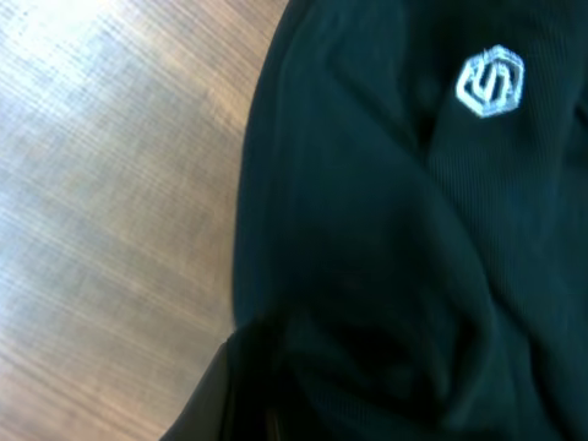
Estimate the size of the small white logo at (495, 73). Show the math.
Actual span ≈ 3.0 cm
Edges: (479, 116), (505, 49)
Apparent span = √((505 - 479)² + (116 - 49)²) = 72 px
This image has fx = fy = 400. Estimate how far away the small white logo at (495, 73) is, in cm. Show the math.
Depth = focal length × actual span / apparent span = 400 × 3.0 / 72 = 16.7 cm
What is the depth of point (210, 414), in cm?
6.2
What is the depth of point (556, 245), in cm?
18.6
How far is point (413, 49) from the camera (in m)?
0.16
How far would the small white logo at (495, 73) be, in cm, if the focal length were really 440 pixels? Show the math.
Depth = focal length × actual span / apparent span = 440 × 3.0 / 72 = 18.3 cm
